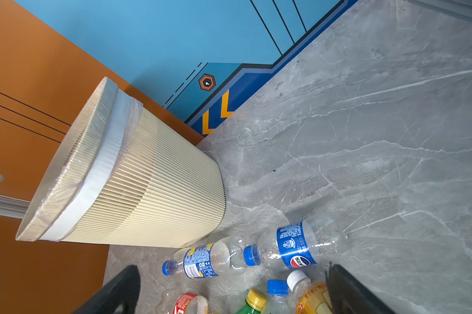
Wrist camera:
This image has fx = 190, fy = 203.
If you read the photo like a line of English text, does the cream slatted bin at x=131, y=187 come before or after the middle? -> Before
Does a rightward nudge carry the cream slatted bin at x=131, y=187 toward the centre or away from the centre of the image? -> Toward the centre
